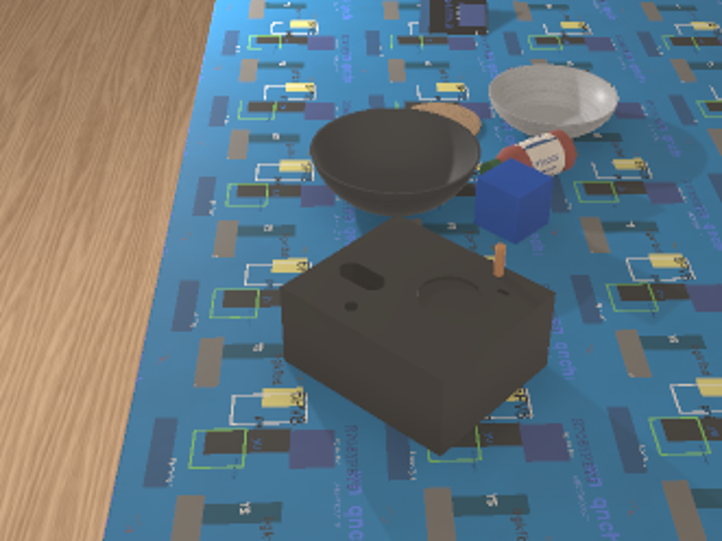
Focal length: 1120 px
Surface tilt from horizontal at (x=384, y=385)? 90°
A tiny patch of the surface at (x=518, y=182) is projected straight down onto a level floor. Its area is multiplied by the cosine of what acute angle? 1°
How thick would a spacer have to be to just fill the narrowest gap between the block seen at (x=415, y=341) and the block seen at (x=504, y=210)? 0.126 m
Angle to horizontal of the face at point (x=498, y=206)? 90°
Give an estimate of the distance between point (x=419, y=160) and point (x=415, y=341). 0.382 m
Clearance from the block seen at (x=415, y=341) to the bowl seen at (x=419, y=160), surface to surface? 0.068 m
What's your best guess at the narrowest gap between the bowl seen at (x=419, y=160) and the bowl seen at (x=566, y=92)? 0.079 m
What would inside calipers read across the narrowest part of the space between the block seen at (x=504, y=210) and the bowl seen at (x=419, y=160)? 0.008 m
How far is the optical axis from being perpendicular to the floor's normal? 36°
